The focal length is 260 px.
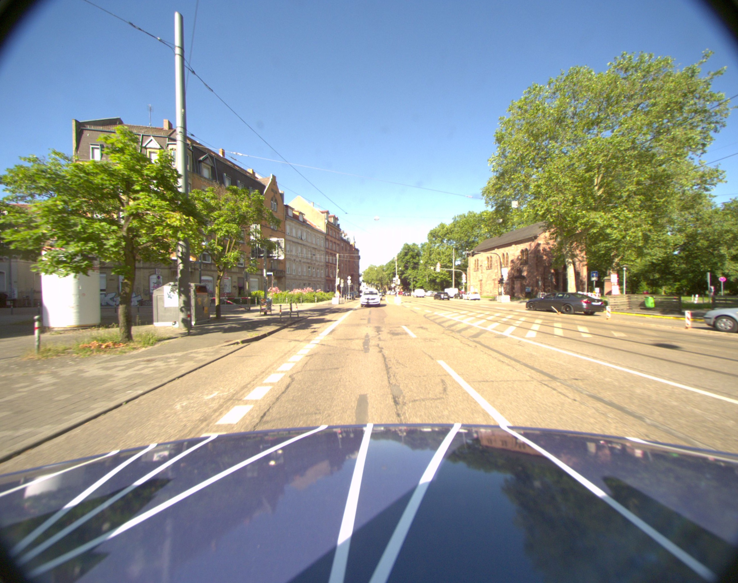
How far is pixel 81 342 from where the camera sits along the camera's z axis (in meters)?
8.05

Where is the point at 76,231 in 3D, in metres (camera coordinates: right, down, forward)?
(-7.02, -1.51, 6.18)

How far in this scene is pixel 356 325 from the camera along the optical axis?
42.2ft

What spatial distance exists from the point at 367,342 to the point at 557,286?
1640 inches

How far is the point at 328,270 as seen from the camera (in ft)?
203

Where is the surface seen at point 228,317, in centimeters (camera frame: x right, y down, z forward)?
(-854, 140, 1559)

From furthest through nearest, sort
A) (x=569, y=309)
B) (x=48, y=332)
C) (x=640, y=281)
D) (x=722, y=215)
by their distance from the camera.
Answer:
1. (x=640, y=281)
2. (x=722, y=215)
3. (x=569, y=309)
4. (x=48, y=332)

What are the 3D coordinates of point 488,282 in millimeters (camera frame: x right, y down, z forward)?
(23174, -2322, 50757)

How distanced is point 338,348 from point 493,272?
4821cm

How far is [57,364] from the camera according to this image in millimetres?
5885

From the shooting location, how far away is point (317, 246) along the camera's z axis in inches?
2220

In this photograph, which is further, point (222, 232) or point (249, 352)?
point (222, 232)

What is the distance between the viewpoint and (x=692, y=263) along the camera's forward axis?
148 ft

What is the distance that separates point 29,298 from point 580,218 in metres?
51.9

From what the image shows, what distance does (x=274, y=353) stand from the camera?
24.1 ft

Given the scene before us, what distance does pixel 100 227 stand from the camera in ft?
23.2

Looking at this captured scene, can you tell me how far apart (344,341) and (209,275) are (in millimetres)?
29653

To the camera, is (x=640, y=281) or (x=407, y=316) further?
(x=640, y=281)

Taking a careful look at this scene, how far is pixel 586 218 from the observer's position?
2040 centimetres

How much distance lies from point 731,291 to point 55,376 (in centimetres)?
8637

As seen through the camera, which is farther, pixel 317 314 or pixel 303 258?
pixel 303 258

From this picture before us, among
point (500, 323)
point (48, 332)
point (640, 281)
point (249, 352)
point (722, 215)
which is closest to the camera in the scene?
point (249, 352)

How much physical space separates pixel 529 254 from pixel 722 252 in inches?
981
